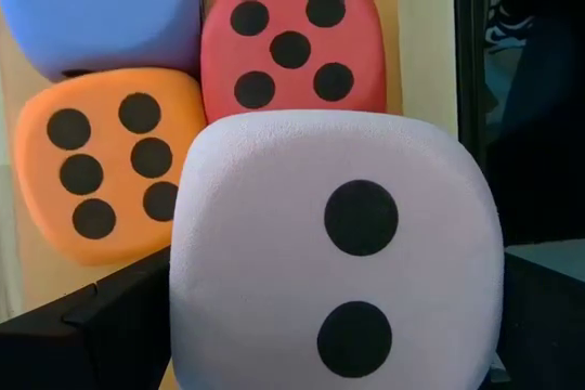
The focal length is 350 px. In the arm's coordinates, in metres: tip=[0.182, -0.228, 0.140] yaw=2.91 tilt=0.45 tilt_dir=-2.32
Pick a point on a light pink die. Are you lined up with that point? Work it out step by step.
Light pink die: at (336, 251)
Spot straight below the gripper: (326, 258)
Gap right in the image ≈ -0.006 m (measured in the arm's xy plane; from this camera angle, the point appears right of the landing spot)
Gap up in the image ≈ 0.006 m
Image right, in the arm's axes = (cos(yaw), sin(yaw)) = (cos(2.91), sin(2.91)) = (-0.973, 0.230)
Image up, in the arm's axes = (-sin(yaw), cos(yaw)) = (-0.230, -0.973)
Move = gap right · image right + gap up · image up = -0.006 · (-0.973, 0.230) + 0.006 · (-0.230, -0.973) = (0.004, -0.007) m
Goal = tip + move = (0.182, -0.228) + (0.004, -0.007) = (0.186, -0.235) m
Distance to move = √(0.004² + (-0.007)²) = 0.008 m
Lined up (within 0.02 m)? 0.008 < 0.02, so yes
